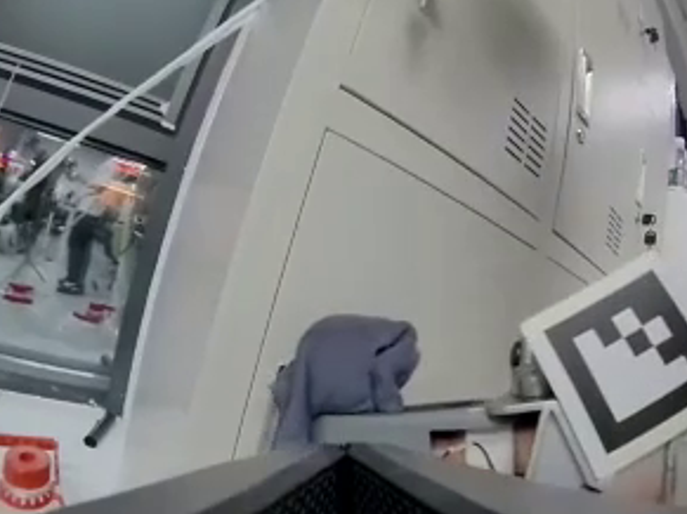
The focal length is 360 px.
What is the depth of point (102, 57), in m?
0.680
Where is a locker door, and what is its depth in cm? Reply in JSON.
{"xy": [473, 62], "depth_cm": 27.9}
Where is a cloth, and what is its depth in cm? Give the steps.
Pixel: (341, 366)
Edges: (275, 381), (407, 381)
Apparent size = 407 - 275 = 132 px
Physical size ≈ 7.2 cm
Depth = focal length * physical size / apparent size = 360 * 7.2 / 132 = 19.6 cm
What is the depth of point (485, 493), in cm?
6.9
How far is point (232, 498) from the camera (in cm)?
6.7
